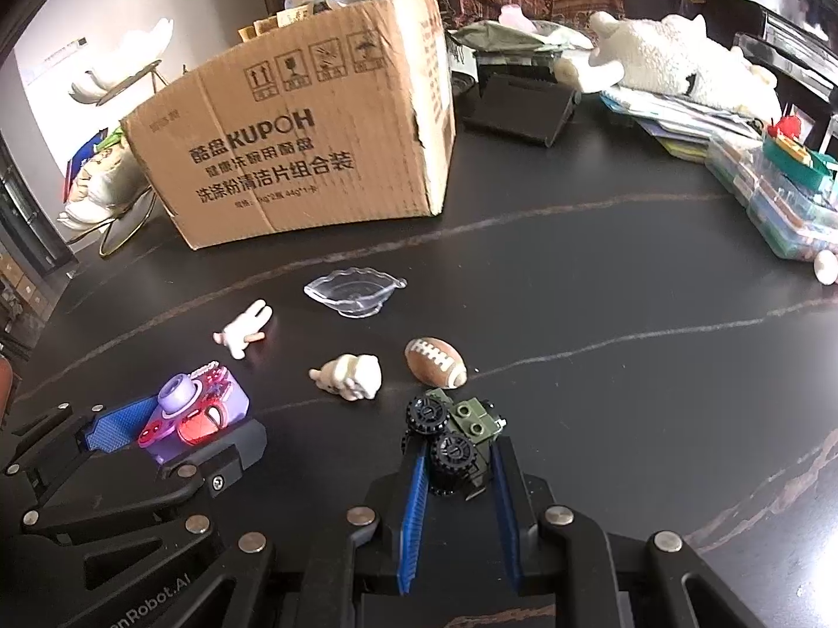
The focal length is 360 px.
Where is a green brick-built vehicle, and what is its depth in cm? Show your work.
Location: (460, 433)
Endpoints: (437, 493), (460, 401)
Apparent size = sqrt((460 - 437)^2 + (493 - 401)^2) = 95 px
True size: about 3.2 cm
Depth = focal length * true size / apparent size = 360 * 3.2 / 95 = 12.1 cm
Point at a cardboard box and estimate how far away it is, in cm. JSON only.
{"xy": [323, 120], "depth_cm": 16.8}
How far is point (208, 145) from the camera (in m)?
0.170
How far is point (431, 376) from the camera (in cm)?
15.7
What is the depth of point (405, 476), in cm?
9.0
